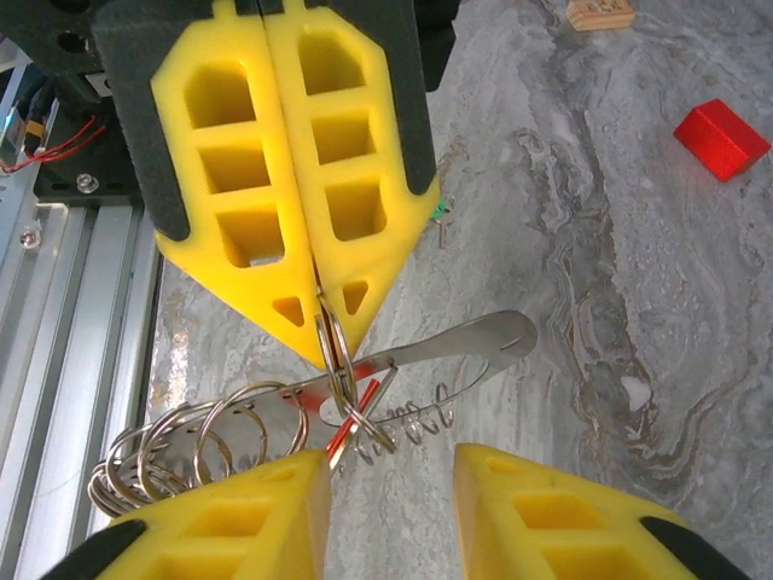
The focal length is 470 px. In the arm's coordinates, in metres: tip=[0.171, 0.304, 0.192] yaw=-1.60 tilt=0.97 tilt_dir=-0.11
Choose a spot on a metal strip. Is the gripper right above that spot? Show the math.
Metal strip: pixel (60, 510)
Spot straight below the gripper: (353, 527)
Gap right in the image: about -0.148 m
Gap up in the image: about 0.009 m
Image right, in the arm's axes = (cos(yaw), sin(yaw)) = (cos(-1.60), sin(-1.60)) = (-0.029, -1.000)
Image up, in the arm's axes = (-sin(yaw), cos(yaw)) = (1.000, -0.029)
Move = gap right * image right + gap up * image up = -0.148 * (-0.029, -1.000) + 0.009 * (1.000, -0.029) = (0.013, 0.148) m
New position = tip + move = (0.171, 0.304) + (0.013, 0.148) = (0.184, 0.452) m
Distance to move = sqrt(0.013^2 + 0.148^2) = 0.149 m
Lined up (within 0.02 m)? 0.149 >= 0.02, so no
